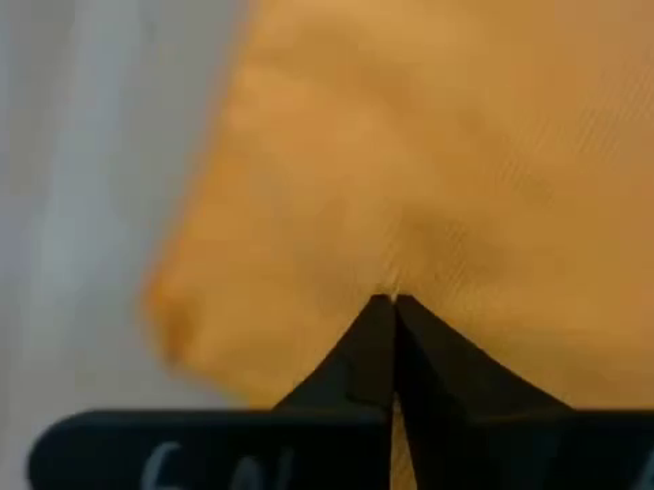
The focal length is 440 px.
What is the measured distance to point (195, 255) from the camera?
14.1 centimetres

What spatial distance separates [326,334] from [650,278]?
0.088 m

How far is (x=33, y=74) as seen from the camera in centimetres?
17.0

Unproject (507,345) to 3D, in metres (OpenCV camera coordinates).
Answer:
(0.049, 0.027, 0.116)

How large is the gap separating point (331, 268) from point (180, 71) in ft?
0.288

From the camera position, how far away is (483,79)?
0.387 feet

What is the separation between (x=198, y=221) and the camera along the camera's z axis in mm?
142

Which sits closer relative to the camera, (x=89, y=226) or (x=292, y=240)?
(x=292, y=240)

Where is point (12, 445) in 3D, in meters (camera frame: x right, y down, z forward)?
(-0.114, 0.073, 0.168)

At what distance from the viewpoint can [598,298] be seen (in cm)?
11.0

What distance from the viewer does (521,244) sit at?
11.5 cm

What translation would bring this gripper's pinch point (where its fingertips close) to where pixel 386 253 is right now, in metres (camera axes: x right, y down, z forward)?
(-0.001, -0.016, 0.015)

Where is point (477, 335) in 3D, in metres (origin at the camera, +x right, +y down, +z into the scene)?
(0.041, 0.025, 0.118)

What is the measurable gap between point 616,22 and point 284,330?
0.123 m

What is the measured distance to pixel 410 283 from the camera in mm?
122

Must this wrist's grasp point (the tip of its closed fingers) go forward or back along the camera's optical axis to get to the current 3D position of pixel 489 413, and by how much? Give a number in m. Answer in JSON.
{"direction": "back", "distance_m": 0.054}

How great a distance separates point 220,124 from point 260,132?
16mm

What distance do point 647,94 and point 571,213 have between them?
0.035 meters

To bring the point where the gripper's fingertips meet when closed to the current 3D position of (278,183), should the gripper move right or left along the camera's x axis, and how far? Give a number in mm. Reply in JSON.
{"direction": "left", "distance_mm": 33}

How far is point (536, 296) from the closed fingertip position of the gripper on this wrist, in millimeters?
38

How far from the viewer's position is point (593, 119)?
110mm

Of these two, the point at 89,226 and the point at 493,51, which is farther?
the point at 89,226

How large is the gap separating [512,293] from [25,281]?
17.0 cm

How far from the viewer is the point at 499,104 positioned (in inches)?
4.58
